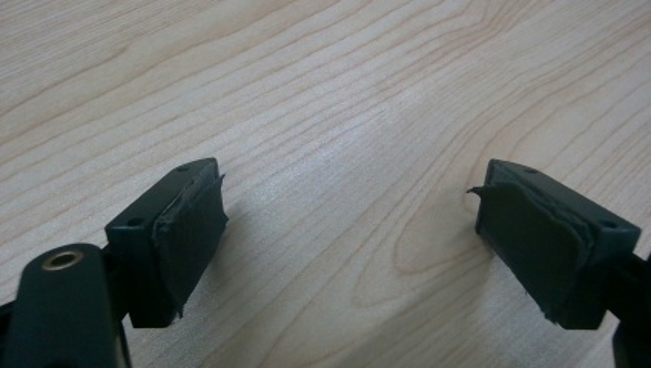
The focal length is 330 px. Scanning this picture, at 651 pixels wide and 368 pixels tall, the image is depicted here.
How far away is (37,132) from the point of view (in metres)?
0.117

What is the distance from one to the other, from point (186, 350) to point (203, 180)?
4.7 centimetres

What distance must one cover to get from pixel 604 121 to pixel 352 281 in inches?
4.29

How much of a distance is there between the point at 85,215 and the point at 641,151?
0.616ft

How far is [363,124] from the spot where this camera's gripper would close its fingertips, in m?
0.024

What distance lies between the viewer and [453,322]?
0.093 m

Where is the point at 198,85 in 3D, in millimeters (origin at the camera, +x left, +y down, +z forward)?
(48, -38, 126)

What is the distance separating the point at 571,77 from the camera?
0.128m

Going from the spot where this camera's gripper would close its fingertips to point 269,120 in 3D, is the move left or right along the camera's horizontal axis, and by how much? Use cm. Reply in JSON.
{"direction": "left", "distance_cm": 3.0}

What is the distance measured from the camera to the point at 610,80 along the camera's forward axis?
128 mm

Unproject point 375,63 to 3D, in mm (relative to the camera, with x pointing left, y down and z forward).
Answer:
(-19, -47, 130)

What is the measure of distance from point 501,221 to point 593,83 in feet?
0.283

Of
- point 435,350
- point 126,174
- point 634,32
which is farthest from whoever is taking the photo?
point 634,32

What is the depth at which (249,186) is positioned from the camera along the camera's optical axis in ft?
0.357

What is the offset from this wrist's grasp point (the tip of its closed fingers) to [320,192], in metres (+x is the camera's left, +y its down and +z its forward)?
(0.012, 0.001, -0.004)

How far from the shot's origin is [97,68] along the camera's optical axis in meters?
0.130

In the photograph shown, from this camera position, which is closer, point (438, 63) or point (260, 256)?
point (260, 256)

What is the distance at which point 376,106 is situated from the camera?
0.121 m

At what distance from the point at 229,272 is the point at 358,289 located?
38 millimetres

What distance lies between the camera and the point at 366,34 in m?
0.136

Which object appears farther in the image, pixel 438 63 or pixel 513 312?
pixel 438 63

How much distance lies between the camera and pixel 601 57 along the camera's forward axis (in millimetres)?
132

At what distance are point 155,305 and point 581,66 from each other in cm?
16.5

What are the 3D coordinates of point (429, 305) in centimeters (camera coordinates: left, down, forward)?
(-2.9, 3.5, 9.5)

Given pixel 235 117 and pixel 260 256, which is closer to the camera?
pixel 260 256

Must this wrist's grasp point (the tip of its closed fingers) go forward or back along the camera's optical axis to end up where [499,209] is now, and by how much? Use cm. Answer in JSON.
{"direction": "back", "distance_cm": 2.6}

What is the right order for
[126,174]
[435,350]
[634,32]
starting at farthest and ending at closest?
[634,32]
[126,174]
[435,350]
